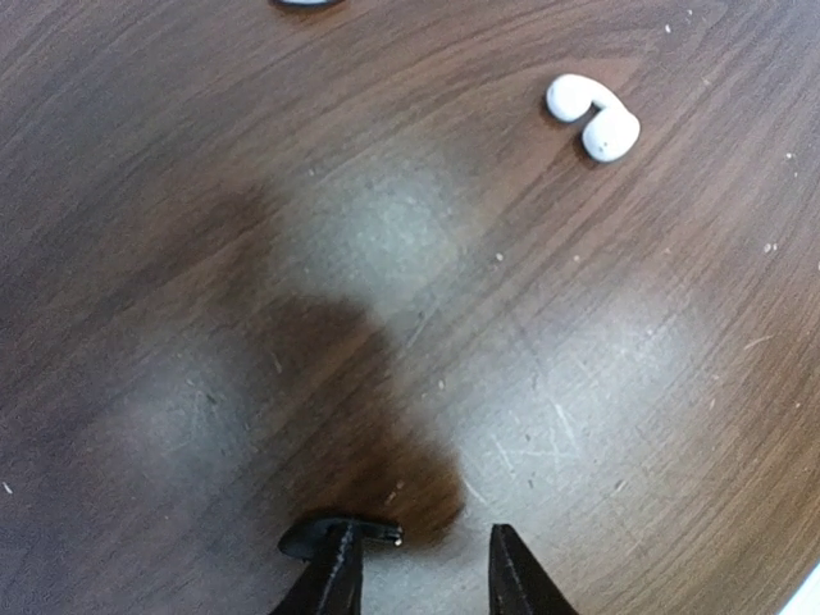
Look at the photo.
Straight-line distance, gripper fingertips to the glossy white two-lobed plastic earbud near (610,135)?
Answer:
The fingertips are 11.5 centimetres from the glossy white two-lobed plastic earbud near (610,135).
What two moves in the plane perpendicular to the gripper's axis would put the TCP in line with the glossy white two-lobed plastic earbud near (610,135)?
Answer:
Aligning the claw with the glossy white two-lobed plastic earbud near (610,135) in the end effector's frame takes 5.0 centimetres to the right and 9.0 centimetres up.
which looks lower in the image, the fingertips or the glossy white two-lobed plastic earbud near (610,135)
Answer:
The fingertips are lower in the image.
